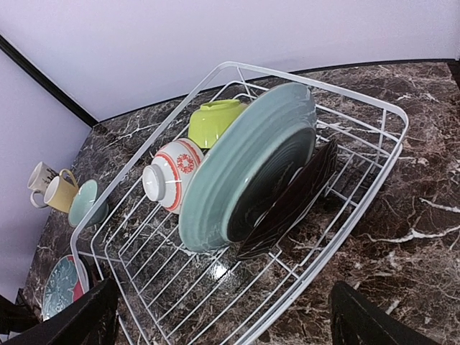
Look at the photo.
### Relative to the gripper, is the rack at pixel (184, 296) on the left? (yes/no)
Yes.

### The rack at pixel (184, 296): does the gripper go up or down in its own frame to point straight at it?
Down.

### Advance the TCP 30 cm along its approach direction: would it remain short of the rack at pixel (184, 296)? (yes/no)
No.

